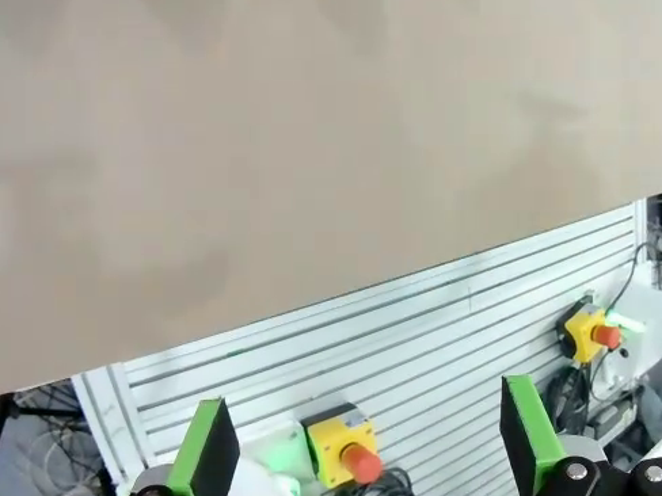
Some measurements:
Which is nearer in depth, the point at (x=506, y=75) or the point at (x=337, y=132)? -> The point at (x=337, y=132).
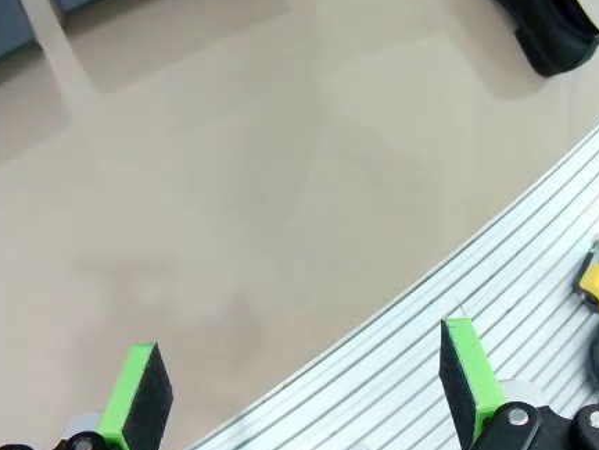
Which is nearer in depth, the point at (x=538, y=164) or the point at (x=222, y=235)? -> The point at (x=222, y=235).
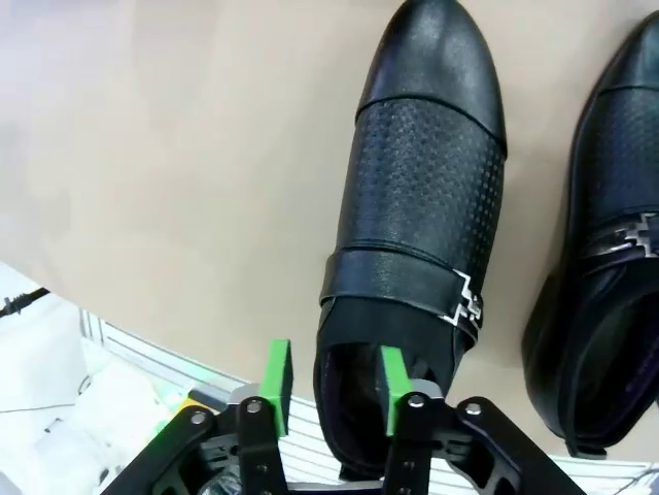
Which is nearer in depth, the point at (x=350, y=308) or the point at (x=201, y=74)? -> The point at (x=350, y=308).
